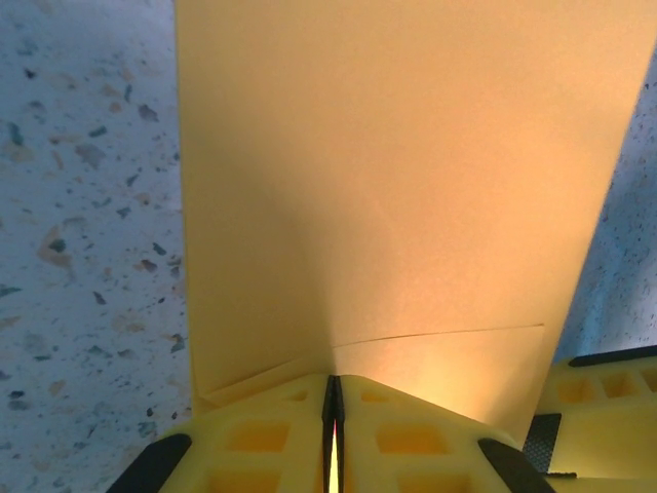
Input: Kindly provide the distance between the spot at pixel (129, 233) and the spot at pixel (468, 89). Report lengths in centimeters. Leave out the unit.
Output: 7.3
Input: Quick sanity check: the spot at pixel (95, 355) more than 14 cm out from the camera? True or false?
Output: False
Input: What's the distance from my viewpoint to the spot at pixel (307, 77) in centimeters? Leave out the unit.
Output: 6.9
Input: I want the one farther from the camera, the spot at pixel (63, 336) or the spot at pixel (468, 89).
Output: spot at pixel (468, 89)
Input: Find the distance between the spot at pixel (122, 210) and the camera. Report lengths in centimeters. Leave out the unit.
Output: 6.1
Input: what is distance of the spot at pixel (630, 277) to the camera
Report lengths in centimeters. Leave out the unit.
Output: 15.9
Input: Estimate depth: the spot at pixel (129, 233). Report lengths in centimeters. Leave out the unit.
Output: 6.3
